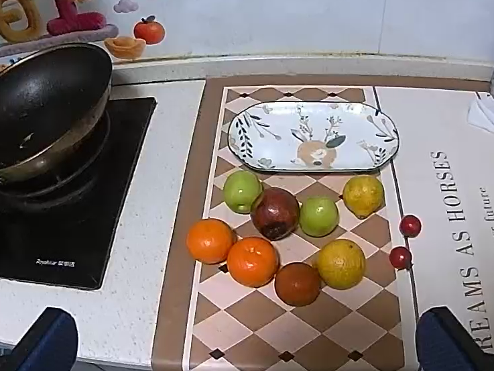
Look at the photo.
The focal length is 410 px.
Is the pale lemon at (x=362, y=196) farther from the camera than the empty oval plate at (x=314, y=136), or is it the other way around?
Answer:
empty oval plate
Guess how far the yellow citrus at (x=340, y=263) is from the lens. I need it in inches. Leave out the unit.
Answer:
19.0
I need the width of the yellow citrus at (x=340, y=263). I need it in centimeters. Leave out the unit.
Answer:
5.9
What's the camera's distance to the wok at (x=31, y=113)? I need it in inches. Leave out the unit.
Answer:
27.2
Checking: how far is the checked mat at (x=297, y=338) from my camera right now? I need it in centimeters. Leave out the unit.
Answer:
47.9
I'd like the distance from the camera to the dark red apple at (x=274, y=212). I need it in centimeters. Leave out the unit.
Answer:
53.2
